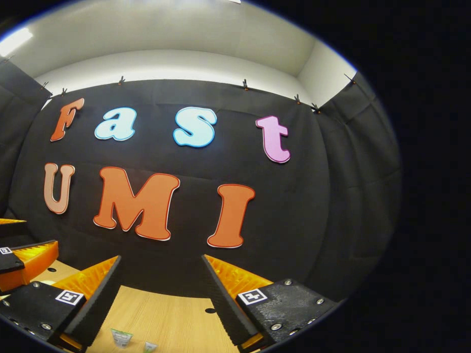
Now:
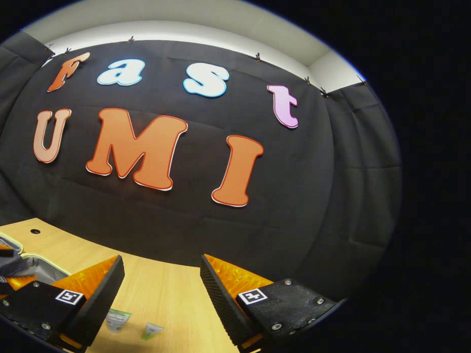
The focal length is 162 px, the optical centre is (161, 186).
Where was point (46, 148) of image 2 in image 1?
[56, 200]
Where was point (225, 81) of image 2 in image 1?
[213, 125]
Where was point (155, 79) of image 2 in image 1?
[147, 131]
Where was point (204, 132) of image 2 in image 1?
[196, 185]
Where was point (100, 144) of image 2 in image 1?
[103, 201]
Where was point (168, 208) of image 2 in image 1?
[169, 253]
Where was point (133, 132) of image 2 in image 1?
[132, 190]
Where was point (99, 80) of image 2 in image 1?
[96, 134]
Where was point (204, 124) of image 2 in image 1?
[195, 177]
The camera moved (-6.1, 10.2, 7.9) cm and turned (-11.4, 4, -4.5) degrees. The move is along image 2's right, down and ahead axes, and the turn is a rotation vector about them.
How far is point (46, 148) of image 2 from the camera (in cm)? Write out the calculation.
Match in image 1: (56, 200)
Lens distortion: too large to triangulate
Depth by eye ~ 64.3 cm
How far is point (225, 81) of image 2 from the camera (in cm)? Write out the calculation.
Match in image 1: (213, 125)
Lens distortion: too large to triangulate
Depth by eye ~ 52.3 cm
